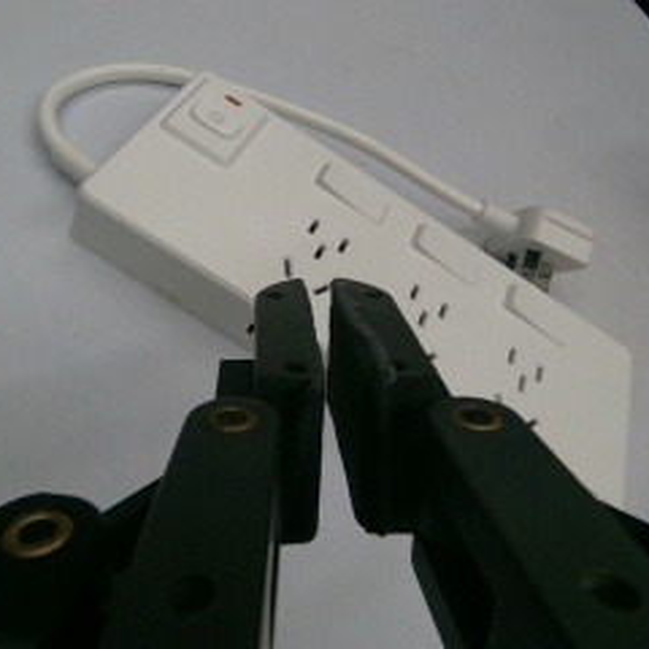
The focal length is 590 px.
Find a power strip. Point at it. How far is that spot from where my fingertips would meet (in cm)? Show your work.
Where the fingertips would meet: pixel (328, 363), depth: about 11.4 cm
Power strip: pixel (228, 209), depth: about 20.2 cm
Ahead = object depth - fingertip depth = 20.2 - 11.4 = 8.8 cm
Right of the fingertips: about -2.7 cm
Down from the fingertips: about -4.7 cm
Total distance = sqrt(ahead^2 + right^2 + down^2) = sqrt(8.8^2 + (-2.7)^2 + (-4.7)^2) = 10.3 cm
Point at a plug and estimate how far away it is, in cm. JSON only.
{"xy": [547, 247], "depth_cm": 25.3}
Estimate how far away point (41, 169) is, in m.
0.212
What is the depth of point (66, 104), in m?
0.229
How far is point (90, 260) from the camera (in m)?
0.201
